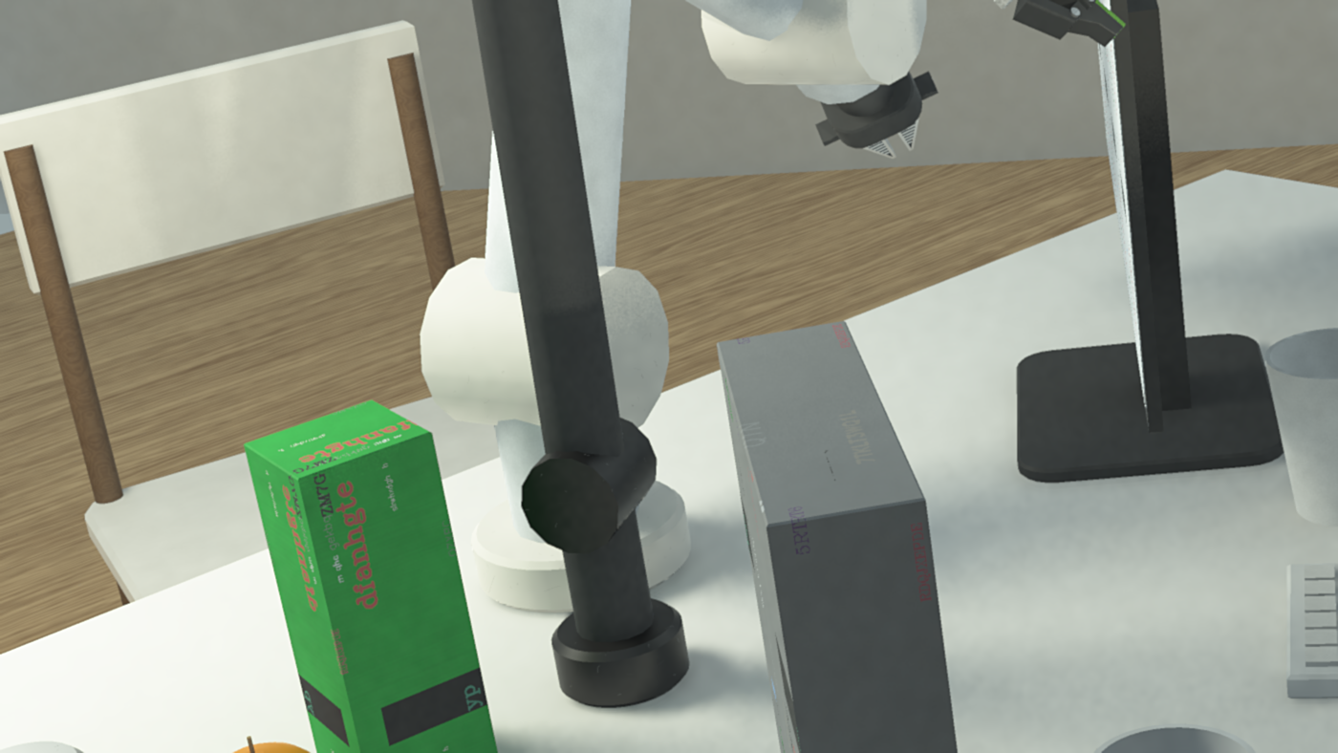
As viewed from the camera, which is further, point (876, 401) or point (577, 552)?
point (577, 552)

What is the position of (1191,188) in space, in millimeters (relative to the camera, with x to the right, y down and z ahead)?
(459, -165, 1990)

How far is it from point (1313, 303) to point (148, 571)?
1042 millimetres

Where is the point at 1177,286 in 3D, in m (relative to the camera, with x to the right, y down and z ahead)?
(0.331, -0.059, 1.475)

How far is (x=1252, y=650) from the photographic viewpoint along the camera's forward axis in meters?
1.209

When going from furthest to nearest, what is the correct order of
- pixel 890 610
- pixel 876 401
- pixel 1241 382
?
pixel 1241 382
pixel 876 401
pixel 890 610

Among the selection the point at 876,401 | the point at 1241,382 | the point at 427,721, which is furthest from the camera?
the point at 1241,382

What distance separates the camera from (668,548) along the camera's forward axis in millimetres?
1396

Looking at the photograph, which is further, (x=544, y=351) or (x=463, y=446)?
(x=463, y=446)

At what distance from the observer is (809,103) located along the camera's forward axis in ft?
15.202

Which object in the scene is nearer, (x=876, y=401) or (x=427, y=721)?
(x=876, y=401)

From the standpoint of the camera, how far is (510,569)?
138.2 cm

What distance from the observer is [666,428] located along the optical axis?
1.645 m

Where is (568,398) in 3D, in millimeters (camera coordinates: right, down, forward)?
(-54, 11, 1207)

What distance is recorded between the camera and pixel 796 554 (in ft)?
2.481

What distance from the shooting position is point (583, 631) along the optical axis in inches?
49.78

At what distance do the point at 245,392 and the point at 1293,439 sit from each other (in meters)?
2.822

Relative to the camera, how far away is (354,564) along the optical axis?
113.5 cm

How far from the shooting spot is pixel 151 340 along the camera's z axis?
4292mm

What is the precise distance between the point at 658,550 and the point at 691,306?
8.549 ft

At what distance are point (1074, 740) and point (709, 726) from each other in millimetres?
198

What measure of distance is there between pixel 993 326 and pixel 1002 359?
0.075 meters

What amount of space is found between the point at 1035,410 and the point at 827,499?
0.803m
